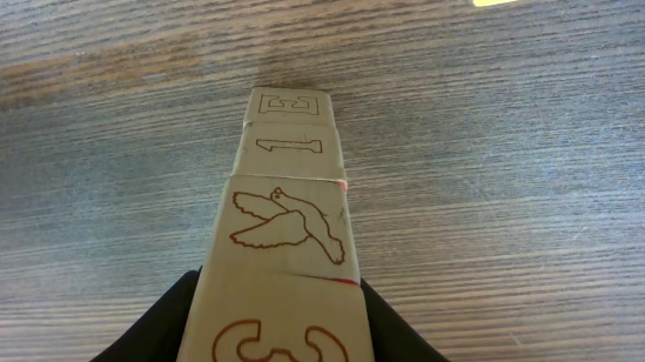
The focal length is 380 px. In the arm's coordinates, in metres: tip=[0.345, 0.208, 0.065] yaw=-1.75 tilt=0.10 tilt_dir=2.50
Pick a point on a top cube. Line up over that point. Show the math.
Top cube: pixel (276, 333)
Where the gripper would land: (281, 143)
Gap right in the picture ≈ 0.002 m
Gap up in the picture ≈ 0.021 m (measured parallel to the ground, though from here the point appears below the landing spot)
Picture right, in the arm's axes = (cos(yaw), sin(yaw)) = (cos(-1.75), sin(-1.75)) = (-0.178, -0.984)
Picture up, in the arm's axes = (-sin(yaw), cos(yaw)) = (0.984, -0.178)
Move = gap right × picture right + gap up × picture up = 0.002 × (-0.178, -0.984) + 0.021 × (0.984, -0.178) = (0.020, -0.006) m
Goal = tip + move = (0.345, 0.208) + (0.020, -0.006) = (0.365, 0.202) m
Distance to move = √(0.020² + (-0.006)²) = 0.021 m
Lined up before the move (within 0.02 m)? 0.021 ≥ 0.02, so no
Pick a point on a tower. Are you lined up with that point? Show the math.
Tower: pixel (288, 221)
Where the gripper would land: (281, 143)
Gap right in the picture ≈ 0.003 m
Gap up in the picture ≈ 0.022 m (measured parallel to the ground, though from here the point appears below the landing spot)
Picture right, in the arm's axes = (cos(yaw), sin(yaw)) = (cos(-1.75), sin(-1.75)) = (-0.178, -0.984)
Picture up, in the arm's axes = (-sin(yaw), cos(yaw)) = (0.984, -0.178)
Move = gap right × picture right + gap up × picture up = 0.003 × (-0.178, -0.984) + 0.022 × (0.984, -0.178) = (0.021, -0.007) m
Goal = tip + move = (0.345, 0.208) + (0.021, -0.007) = (0.366, 0.201) m
Distance to move = √(0.021² + (-0.007)²) = 0.022 m
Lined up (within 0.02 m)? 0.022 ≥ 0.02, so no
